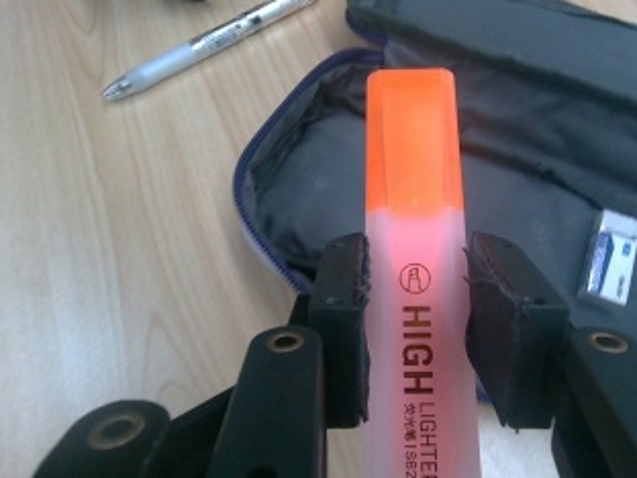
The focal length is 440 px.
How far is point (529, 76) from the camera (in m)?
0.209
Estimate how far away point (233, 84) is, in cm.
24.7
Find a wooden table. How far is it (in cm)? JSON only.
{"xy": [70, 256], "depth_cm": 20.2}
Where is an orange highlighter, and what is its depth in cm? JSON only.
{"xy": [415, 297], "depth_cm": 8.9}
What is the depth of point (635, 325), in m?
0.191
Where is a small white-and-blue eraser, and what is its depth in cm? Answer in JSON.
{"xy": [611, 256], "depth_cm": 19.3}
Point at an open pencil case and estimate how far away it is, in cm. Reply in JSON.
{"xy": [560, 205], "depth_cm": 21.6}
